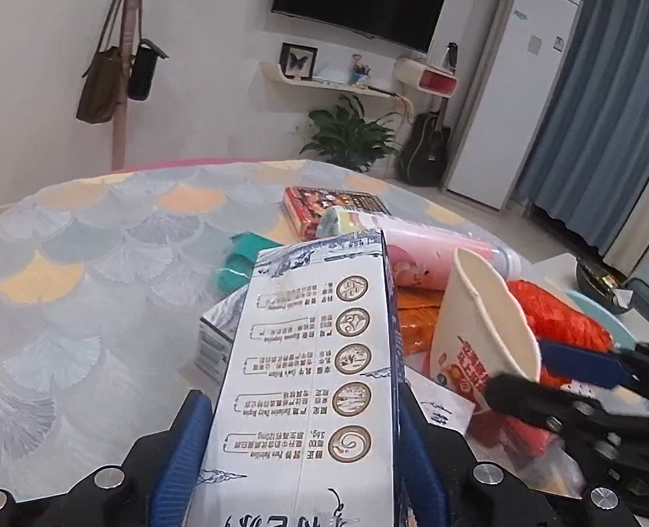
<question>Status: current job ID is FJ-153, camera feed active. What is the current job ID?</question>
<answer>The current job ID is FJ-153.</answer>
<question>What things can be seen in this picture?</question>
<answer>Boxes, paper cup, pink bottle, tablecloth, plant, guitar, TV, bags, curtain</answer>
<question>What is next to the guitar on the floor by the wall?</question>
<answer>A leafy green plant is next to the guitar.</answer>
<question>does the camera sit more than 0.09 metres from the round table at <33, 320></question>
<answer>yes</answer>
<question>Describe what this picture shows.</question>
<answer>A gripper is around a white box with printed text and round symbols, over a cluttered table in a room with white walls.</answer>
